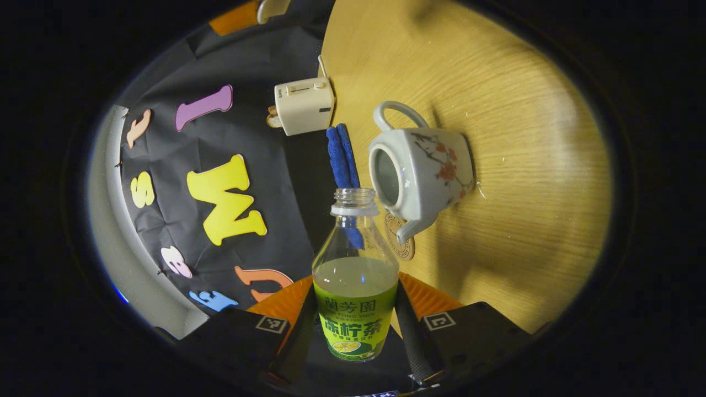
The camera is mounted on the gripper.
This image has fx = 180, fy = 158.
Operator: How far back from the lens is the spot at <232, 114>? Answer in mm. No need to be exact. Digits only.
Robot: 493
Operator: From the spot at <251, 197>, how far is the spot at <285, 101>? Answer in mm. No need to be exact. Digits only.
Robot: 395
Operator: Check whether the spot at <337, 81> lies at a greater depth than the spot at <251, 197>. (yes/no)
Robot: No.
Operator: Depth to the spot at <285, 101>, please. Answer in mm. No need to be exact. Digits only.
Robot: 342
